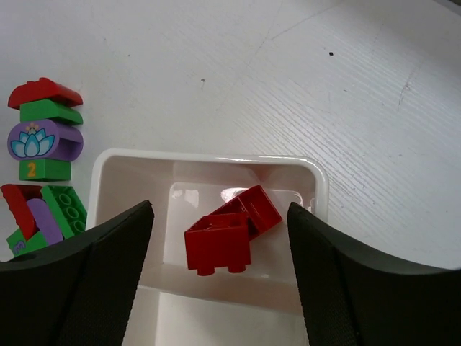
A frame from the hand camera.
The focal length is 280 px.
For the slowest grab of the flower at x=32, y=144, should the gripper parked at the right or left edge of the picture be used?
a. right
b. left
a.
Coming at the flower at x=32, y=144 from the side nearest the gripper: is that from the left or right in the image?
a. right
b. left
a.
